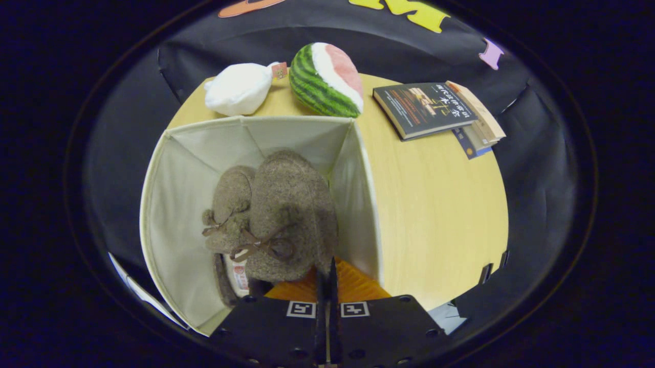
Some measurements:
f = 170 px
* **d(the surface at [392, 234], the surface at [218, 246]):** 27 centimetres.
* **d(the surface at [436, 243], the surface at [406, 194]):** 14 centimetres.
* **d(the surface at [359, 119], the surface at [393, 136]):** 9 centimetres.
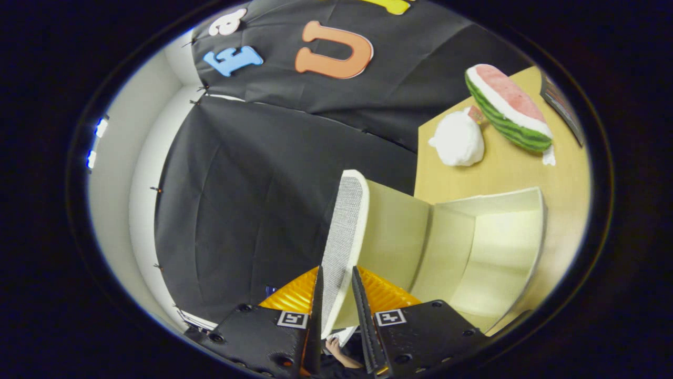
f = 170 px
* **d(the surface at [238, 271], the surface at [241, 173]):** 64 centimetres.
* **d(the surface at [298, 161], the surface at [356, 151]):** 33 centimetres.
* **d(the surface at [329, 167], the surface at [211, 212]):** 73 centimetres.
